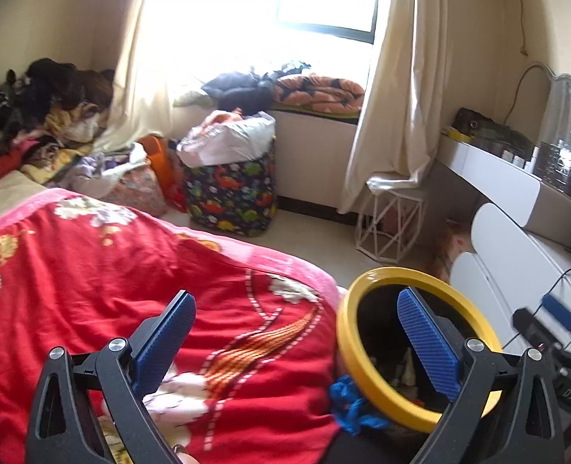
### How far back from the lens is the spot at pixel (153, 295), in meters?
0.295 m

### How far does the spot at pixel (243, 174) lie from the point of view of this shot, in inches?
44.5 in

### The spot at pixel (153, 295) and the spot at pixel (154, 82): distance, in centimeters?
164.0 cm

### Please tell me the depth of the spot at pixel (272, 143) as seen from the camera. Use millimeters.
1220 mm

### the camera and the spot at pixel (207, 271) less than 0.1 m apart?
No

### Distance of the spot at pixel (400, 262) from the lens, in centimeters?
128.7 cm

